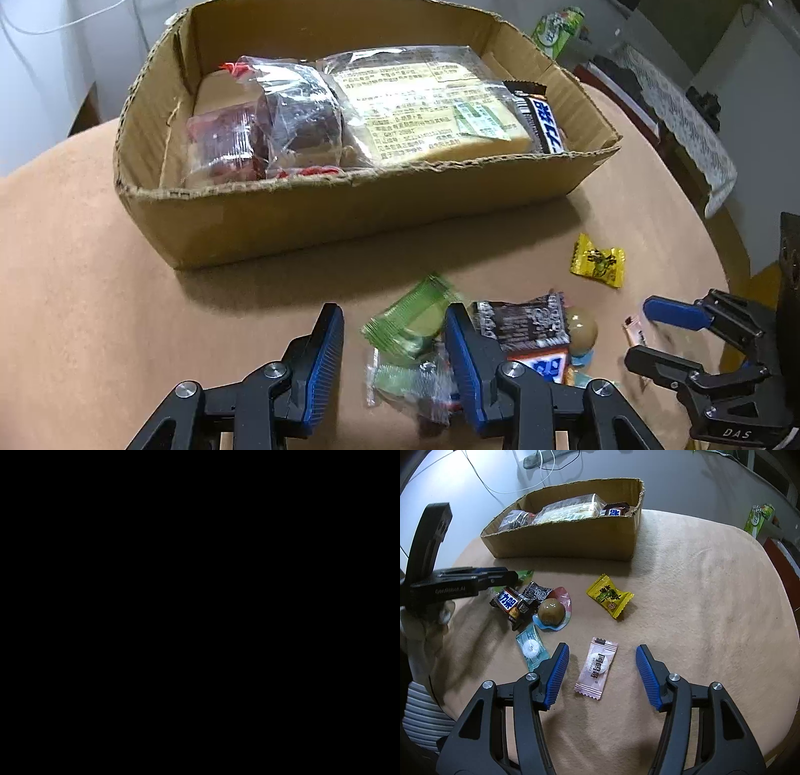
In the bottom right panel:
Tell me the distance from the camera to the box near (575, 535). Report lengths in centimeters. 15.2 cm
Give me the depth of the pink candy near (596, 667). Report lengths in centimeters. 11.8 cm
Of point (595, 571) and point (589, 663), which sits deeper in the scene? point (595, 571)
